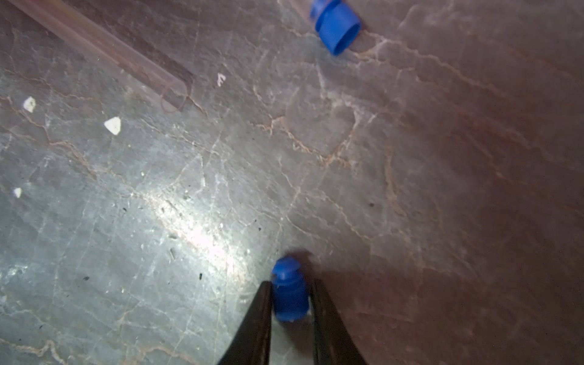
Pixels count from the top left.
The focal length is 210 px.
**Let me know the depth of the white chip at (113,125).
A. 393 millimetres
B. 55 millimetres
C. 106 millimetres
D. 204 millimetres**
C

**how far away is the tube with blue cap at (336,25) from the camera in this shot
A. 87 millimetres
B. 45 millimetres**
A

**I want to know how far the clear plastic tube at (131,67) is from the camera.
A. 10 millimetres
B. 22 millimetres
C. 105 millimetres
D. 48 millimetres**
C

